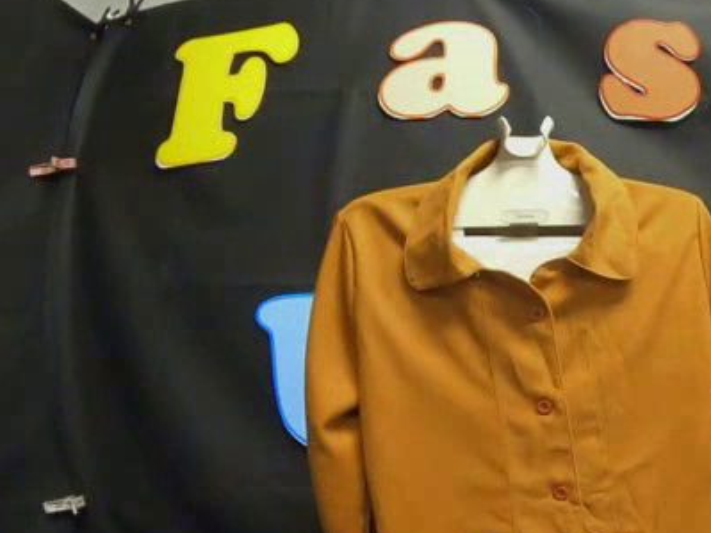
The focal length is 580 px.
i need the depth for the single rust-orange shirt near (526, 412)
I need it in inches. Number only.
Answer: 19.7
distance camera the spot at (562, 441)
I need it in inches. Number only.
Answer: 19.1
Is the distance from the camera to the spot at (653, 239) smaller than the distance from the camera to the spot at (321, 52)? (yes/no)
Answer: yes
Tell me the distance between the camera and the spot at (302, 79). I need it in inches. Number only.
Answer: 39.6
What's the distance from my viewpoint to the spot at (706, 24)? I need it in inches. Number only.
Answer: 36.2
